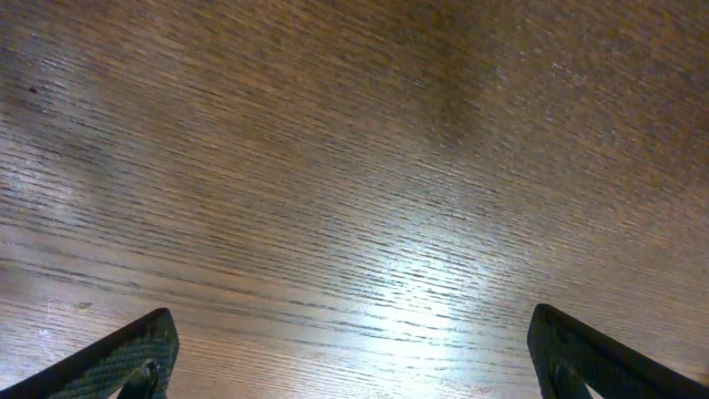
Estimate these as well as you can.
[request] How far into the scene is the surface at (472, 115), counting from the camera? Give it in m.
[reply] 0.107m.
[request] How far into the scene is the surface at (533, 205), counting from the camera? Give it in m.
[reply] 0.124m.
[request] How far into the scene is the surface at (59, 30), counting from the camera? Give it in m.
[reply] 0.088m.
